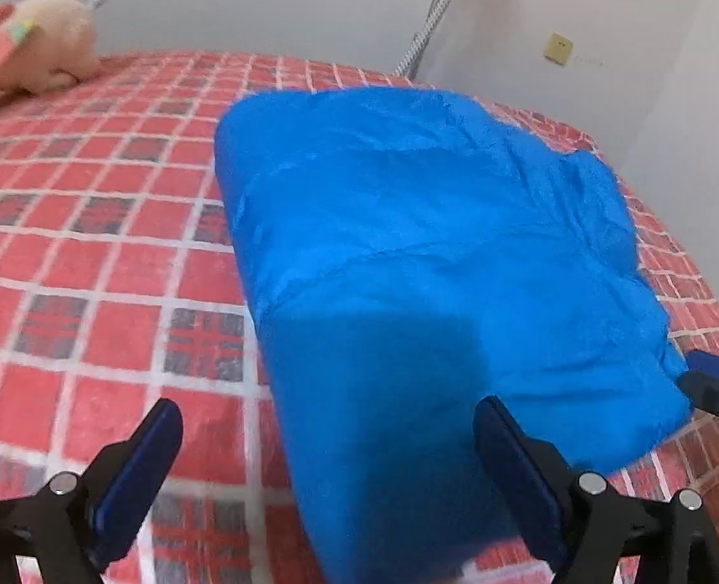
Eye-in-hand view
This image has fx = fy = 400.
> How far away does the bright blue padded jacket seen at (428,277) sit from the point where this was shot, in cm? Answer in a sentence.
From the viewpoint of this photo, the bright blue padded jacket seen at (428,277) is 14.3 cm away.
> Determine whether the red checked bedspread seen at (5,277) is located at a distance greater than 7 cm from the camera.
Yes.
> Now find how far the red checked bedspread seen at (5,277) is from the bright blue padded jacket seen at (428,277). Give it in cm. Answer in a sentence.
As the crow flies, the bright blue padded jacket seen at (428,277) to the red checked bedspread seen at (5,277) is 25.0 cm.
> how far between point (370,480) and point (174,365)
Give it in cm. Tell me briefly.
The 3D distance between point (370,480) and point (174,365) comes to 12.1 cm.
> How far off is point (603,228) from whoever took this picture, in cm? Tell me briefly.
The camera is separated from point (603,228) by 19.3 cm.
> Range to point (360,147), in cm? Tell me briefly.
Point (360,147) sits 19.3 cm from the camera.
> Which of point (314,448) and point (219,239) is the camera farther from? Answer in a sentence.
As for point (314,448) and point (219,239), the farther away is point (219,239).
